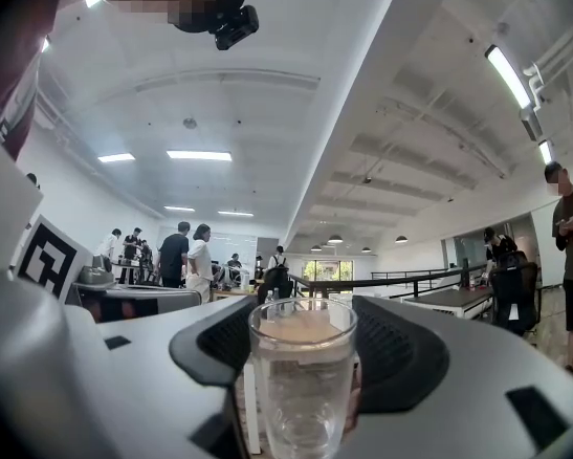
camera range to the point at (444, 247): 4.3 metres
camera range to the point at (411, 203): 5.2 metres
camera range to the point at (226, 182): 4.9 metres
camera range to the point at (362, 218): 6.6 metres
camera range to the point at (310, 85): 1.6 metres
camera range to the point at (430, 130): 2.0 metres
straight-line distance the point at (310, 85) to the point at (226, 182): 4.0 metres
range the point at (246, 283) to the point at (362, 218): 5.9 metres
